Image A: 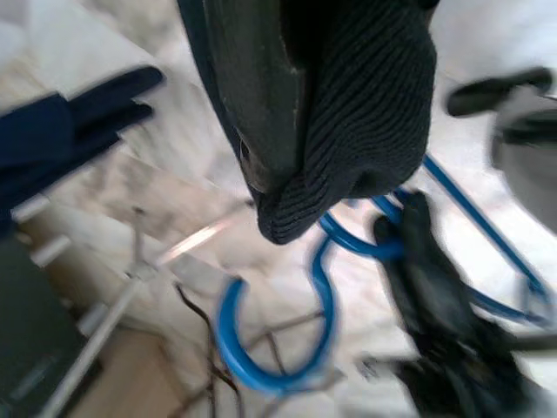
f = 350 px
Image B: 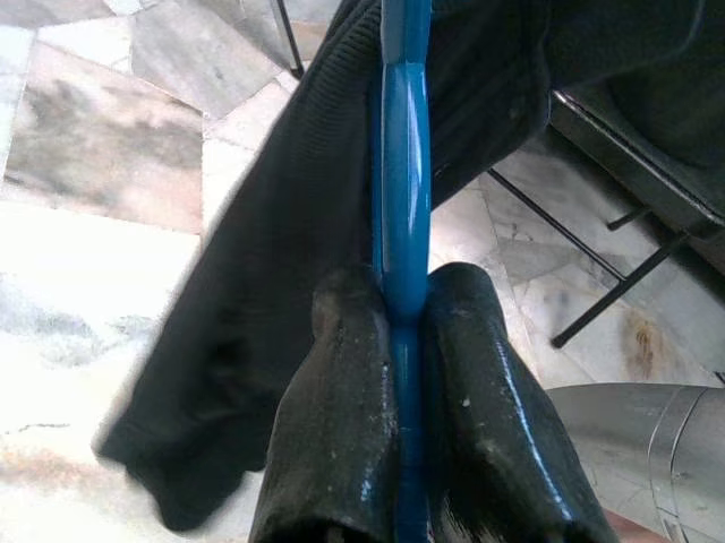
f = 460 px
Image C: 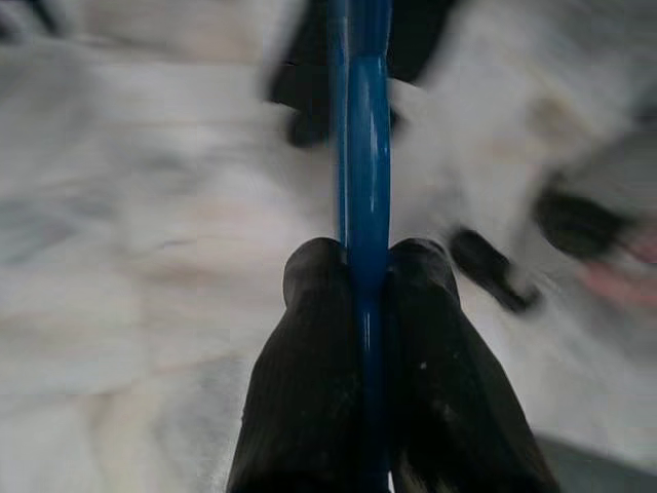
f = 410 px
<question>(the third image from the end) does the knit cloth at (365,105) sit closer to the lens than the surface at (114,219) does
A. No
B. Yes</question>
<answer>B.</answer>
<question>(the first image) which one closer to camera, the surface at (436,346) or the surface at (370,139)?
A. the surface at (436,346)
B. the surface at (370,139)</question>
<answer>B.</answer>
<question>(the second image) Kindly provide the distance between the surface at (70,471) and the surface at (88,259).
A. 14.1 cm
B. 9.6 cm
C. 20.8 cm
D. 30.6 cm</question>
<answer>D.</answer>
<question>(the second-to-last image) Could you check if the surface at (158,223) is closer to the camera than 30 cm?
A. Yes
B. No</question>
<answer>B.</answer>
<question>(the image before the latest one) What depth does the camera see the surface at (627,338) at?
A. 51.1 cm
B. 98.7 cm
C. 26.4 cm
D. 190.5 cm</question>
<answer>B.</answer>
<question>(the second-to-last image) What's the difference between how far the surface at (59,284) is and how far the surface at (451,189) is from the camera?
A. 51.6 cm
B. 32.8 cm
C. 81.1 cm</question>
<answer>A.</answer>
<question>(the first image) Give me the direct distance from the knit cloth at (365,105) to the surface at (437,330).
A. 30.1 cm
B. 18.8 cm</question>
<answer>B.</answer>
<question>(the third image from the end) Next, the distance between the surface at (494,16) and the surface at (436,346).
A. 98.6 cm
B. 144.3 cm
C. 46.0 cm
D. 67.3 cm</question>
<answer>D.</answer>
